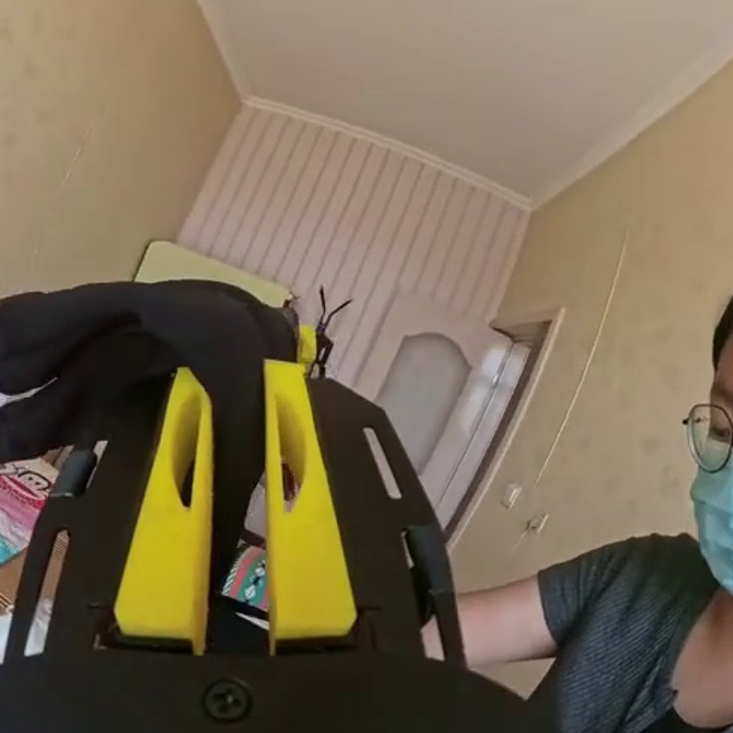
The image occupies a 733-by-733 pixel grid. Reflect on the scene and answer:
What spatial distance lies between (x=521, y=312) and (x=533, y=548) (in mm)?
1426

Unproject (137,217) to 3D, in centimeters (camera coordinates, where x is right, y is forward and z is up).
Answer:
(-118.8, 195.1, 82.0)

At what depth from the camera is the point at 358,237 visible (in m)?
2.616

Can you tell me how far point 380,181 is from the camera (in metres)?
2.656

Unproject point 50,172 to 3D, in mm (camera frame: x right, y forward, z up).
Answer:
(-1168, 1211, 778)

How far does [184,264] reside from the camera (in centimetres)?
220.8

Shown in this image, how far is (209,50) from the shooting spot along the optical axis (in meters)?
1.892

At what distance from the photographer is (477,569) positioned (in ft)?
5.205

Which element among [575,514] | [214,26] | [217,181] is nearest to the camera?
[575,514]

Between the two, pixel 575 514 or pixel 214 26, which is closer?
pixel 575 514

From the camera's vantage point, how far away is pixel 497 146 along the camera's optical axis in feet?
7.781

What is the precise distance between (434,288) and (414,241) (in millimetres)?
320

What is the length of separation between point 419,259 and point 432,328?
1.450 ft

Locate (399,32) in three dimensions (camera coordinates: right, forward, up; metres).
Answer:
(0.258, 1.671, 1.558)

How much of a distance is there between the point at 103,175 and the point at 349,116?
1.660m

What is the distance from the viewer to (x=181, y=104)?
1891 millimetres

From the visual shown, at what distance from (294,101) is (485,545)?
109.30 inches

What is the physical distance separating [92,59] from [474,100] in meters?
1.851

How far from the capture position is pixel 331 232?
2.589 m

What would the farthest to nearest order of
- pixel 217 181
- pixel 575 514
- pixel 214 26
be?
pixel 217 181 > pixel 214 26 > pixel 575 514

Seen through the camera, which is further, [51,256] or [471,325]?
[471,325]

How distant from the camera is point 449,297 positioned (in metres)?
2.698

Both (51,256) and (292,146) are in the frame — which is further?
(292,146)
